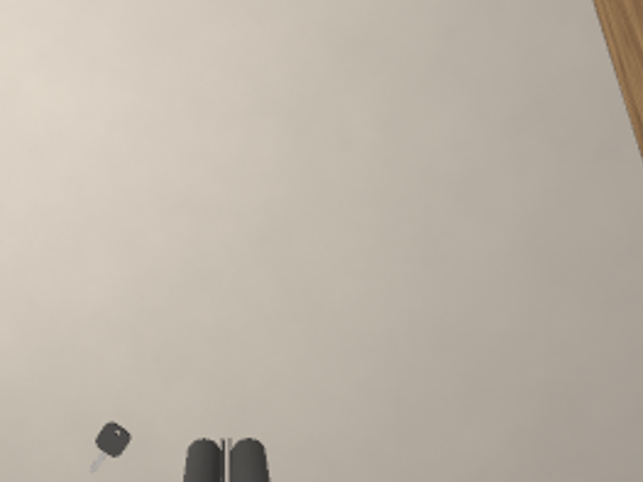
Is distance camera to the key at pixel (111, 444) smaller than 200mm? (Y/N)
N
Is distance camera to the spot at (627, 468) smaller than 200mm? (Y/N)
N
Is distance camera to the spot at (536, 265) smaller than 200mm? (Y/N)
N
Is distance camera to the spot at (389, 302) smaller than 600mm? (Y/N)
Y
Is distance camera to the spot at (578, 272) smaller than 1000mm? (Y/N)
Y
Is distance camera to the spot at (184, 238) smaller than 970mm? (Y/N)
Y
